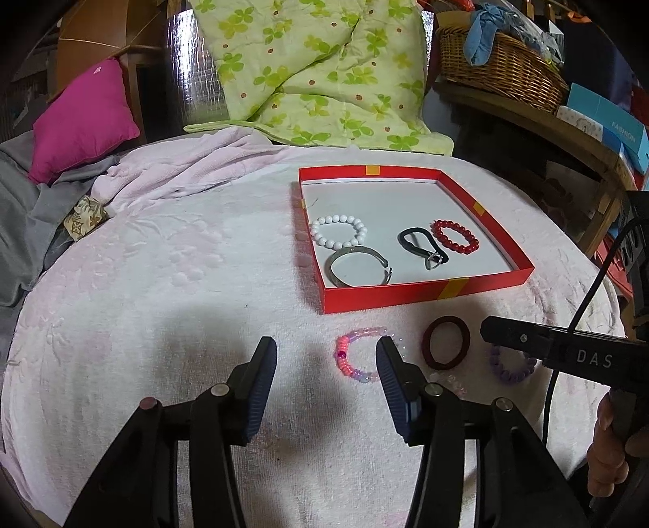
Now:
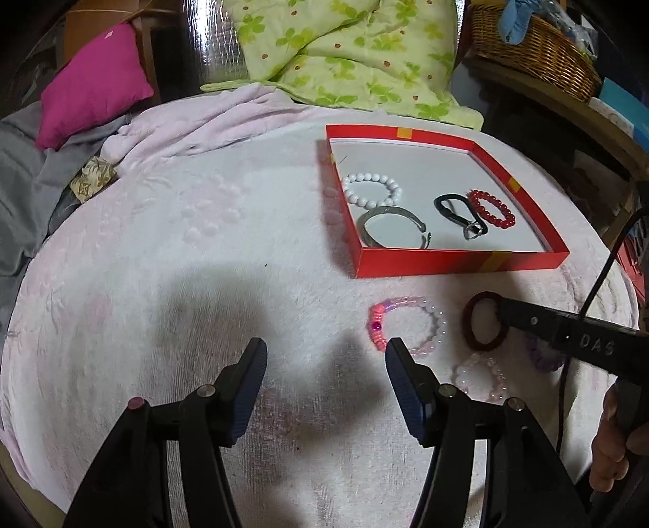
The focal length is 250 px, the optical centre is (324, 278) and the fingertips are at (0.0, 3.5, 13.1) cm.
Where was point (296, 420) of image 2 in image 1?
[275, 436]
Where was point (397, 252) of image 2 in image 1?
[360, 290]
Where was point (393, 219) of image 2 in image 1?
[358, 257]
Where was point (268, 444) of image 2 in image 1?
[253, 457]
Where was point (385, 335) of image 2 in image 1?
[349, 361]
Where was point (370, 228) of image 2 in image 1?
[336, 268]
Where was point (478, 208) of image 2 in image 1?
[440, 238]
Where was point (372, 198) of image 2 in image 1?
[339, 239]
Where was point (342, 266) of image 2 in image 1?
[312, 304]
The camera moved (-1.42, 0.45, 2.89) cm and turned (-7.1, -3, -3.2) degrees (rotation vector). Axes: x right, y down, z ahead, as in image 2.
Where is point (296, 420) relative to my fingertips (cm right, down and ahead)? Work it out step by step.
Match in image 1: (275, 436)
Lens distortion: too large to triangulate
Depth ~ 12.8 cm
Right of the camera ~ -1.6 cm
Down from the camera ~ 8.3 cm
From the fingertips = (right, down, depth) - fingertips = (-1.6, 8.3, 12.8) - (0.0, 3.5, 13.1) = (-1.6, 4.8, -0.3) cm
Between the fingers? no
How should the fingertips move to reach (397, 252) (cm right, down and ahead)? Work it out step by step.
Match in image 1: (360, 290)
Lens distortion: too large to triangulate
Depth ~ 16.6 cm
Right of the camera ~ 5.1 cm
Down from the camera ~ -1.8 cm
From the fingertips = (right, down, depth) - fingertips = (5.1, -1.8, 16.6) - (0.0, 3.5, 13.1) = (5.1, -5.3, 3.5) cm
Between the fingers? no
